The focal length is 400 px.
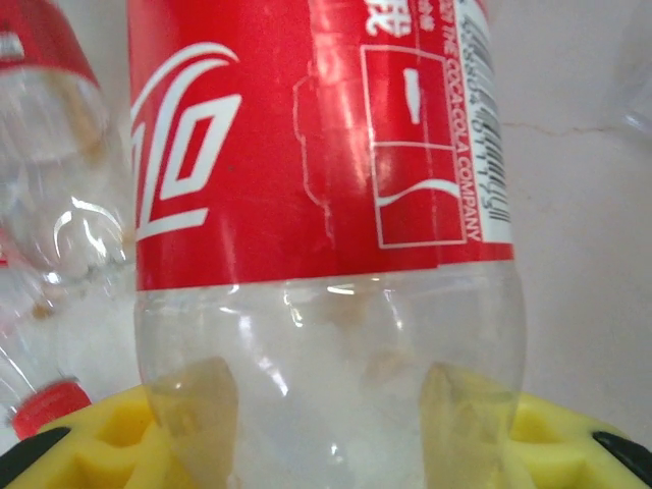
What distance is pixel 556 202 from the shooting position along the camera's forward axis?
0.658ft

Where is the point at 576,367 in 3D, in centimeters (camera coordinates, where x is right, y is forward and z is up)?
(11.9, 18.7, -5.8)

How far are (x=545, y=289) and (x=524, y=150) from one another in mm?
73

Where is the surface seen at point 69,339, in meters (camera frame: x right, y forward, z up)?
(-0.148, 0.231, -0.055)

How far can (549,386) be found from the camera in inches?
7.36

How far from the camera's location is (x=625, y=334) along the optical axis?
0.608 feet

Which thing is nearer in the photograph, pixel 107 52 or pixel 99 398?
pixel 99 398

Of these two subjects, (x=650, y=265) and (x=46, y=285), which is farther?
(x=46, y=285)

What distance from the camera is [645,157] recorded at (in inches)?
7.76

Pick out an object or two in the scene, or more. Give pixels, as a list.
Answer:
- bottle (316, 154)

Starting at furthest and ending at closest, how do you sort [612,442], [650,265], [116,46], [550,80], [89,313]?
[116,46], [89,313], [550,80], [650,265], [612,442]

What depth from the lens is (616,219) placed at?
0.638ft

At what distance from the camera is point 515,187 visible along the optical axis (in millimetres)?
204

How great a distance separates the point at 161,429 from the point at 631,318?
0.210 metres

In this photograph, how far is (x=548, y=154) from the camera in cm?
20.5

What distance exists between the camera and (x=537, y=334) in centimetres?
19.2

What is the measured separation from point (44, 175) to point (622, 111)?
0.982 ft

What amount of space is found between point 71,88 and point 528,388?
10.45 inches
